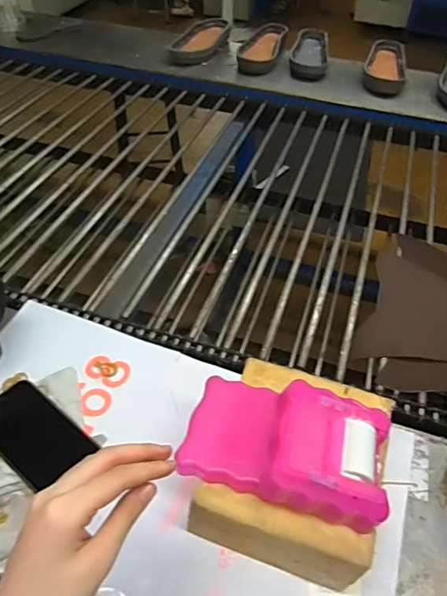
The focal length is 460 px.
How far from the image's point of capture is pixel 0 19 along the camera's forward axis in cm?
143.5

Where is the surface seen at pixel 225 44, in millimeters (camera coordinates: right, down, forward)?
(6, -794, 1402)

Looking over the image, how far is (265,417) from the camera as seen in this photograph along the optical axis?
0.47 metres

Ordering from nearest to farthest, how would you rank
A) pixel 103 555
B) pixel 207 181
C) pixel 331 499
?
pixel 103 555 < pixel 331 499 < pixel 207 181

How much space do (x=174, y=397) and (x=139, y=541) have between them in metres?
0.17

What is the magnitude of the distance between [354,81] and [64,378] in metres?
1.08

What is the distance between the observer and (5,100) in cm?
126.8

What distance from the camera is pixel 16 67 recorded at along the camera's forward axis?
4.315 feet

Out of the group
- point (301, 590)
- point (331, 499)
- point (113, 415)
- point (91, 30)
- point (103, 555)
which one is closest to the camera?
point (103, 555)

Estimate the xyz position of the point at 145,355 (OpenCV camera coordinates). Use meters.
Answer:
(-0.108, 0.078, 0.655)

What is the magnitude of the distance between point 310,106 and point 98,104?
0.57m

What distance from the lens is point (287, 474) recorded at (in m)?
0.40

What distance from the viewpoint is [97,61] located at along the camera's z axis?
1.30 metres

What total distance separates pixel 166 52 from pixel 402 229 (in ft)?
2.80

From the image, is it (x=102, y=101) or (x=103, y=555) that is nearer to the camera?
(x=103, y=555)

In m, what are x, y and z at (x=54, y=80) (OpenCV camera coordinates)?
(-0.476, -0.617, 1.290)

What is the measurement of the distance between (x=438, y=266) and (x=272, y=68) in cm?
80.4

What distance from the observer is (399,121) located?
1.13 m

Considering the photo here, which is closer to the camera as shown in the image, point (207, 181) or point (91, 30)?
point (207, 181)

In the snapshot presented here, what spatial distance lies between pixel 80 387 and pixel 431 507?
0.45 meters

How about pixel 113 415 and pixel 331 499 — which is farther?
pixel 113 415

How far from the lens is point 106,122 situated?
122.4 cm

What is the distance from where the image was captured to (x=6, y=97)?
127.2 cm
